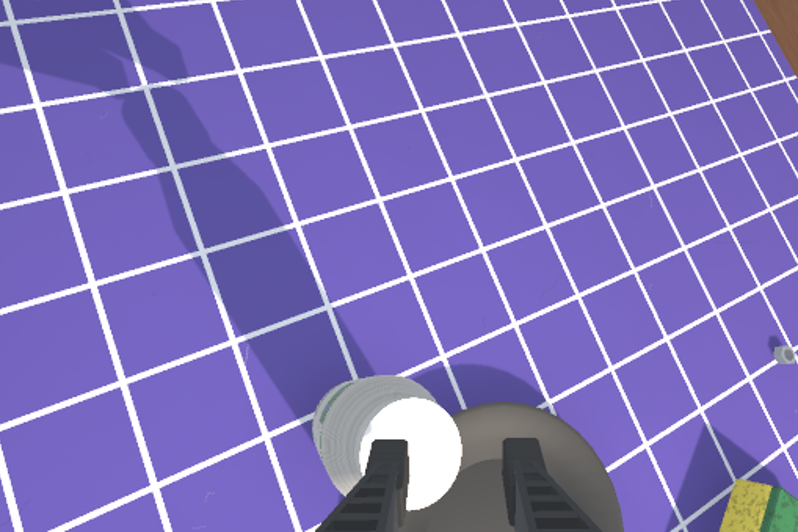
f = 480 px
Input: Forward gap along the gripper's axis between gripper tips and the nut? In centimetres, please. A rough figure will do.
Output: 22
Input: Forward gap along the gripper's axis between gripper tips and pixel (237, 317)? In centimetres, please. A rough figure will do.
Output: 13
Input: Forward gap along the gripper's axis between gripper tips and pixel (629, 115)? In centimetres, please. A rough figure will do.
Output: 29
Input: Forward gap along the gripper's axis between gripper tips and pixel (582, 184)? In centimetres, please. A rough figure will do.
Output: 24
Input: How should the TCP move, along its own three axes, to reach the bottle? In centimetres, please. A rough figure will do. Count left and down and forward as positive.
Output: [2, 0, 1]
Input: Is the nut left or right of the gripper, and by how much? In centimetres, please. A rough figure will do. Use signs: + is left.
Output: -25
